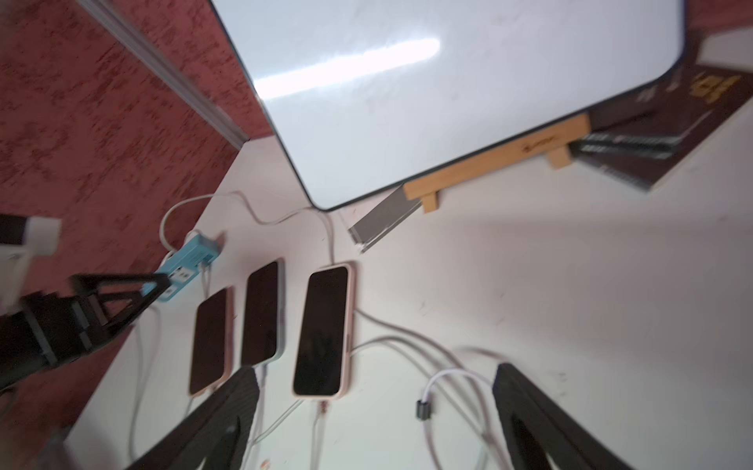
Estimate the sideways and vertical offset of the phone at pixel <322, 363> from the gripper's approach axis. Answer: The gripper should go 6.1 cm left and 18.8 cm down.
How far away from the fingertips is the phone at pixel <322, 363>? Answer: 25.1 cm in a straight line.
